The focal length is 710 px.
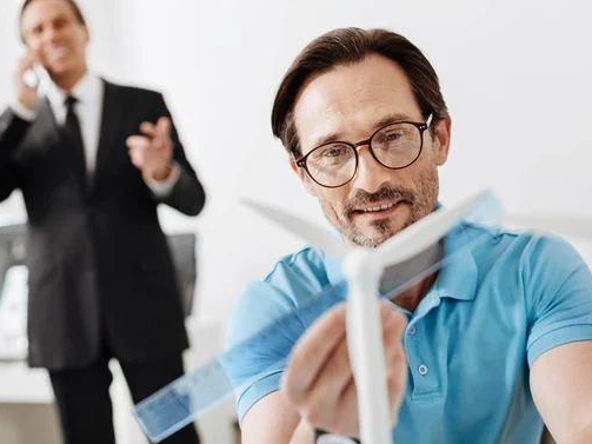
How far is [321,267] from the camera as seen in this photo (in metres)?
0.85

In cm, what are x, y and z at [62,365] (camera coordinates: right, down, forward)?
(-53, 33, 161)

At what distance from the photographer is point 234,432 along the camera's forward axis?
2.48m

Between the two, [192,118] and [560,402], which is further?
[192,118]

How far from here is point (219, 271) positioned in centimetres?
289

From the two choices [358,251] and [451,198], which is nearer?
[358,251]

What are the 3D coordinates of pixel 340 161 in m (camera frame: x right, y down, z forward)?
(0.05, -0.07, 0.80)

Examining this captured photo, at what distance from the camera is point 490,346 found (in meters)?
0.77

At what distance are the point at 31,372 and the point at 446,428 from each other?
195cm

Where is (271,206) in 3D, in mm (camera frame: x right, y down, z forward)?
(-17, -11, 485)

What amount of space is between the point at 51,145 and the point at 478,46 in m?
1.43

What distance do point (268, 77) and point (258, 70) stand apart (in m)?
0.05

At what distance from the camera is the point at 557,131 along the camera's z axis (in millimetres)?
2405

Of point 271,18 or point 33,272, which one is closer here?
point 33,272

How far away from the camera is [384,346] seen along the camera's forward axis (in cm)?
46

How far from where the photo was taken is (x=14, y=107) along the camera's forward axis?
159 centimetres

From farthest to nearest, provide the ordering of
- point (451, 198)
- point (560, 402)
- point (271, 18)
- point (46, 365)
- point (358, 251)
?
1. point (271, 18)
2. point (451, 198)
3. point (46, 365)
4. point (560, 402)
5. point (358, 251)

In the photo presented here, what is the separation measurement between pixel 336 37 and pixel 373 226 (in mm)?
230

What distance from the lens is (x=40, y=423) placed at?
281cm

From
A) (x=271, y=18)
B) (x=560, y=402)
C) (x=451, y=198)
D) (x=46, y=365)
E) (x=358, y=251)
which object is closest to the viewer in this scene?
(x=358, y=251)

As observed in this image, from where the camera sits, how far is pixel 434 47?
7.54 feet

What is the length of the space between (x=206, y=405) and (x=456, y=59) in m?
2.06

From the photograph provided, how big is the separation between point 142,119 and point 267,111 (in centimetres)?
113
